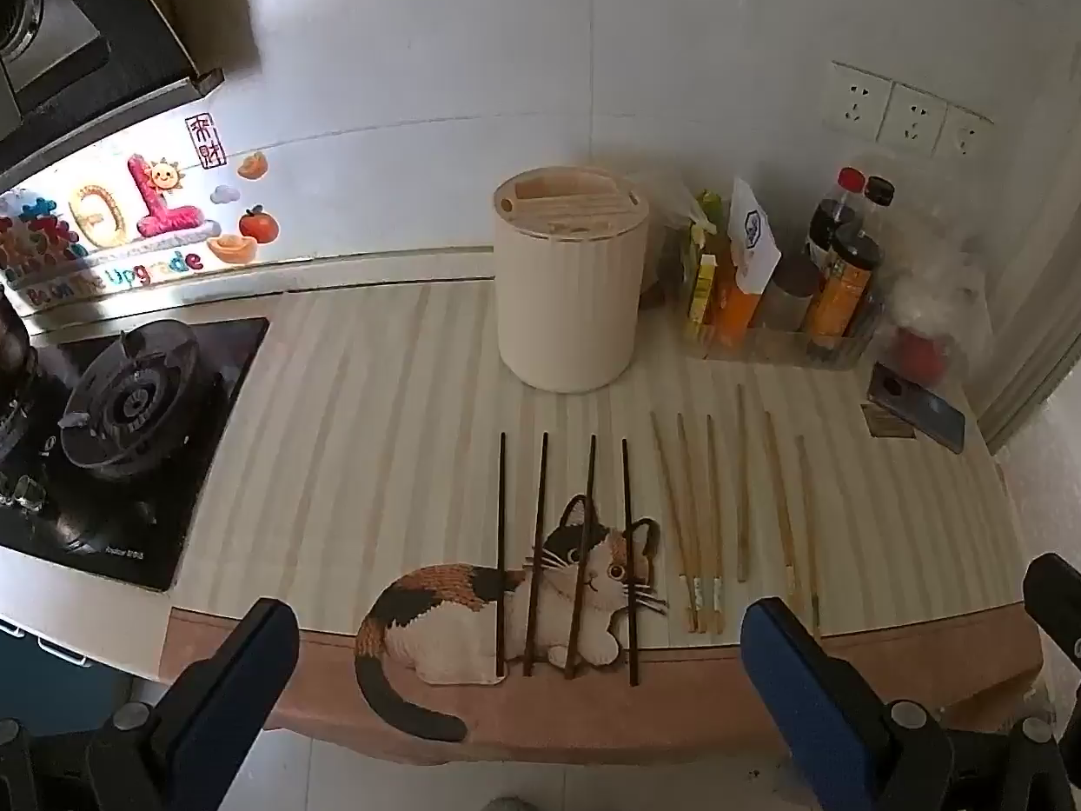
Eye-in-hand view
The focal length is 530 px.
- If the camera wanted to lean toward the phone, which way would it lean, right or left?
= right
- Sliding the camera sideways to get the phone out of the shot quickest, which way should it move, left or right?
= left
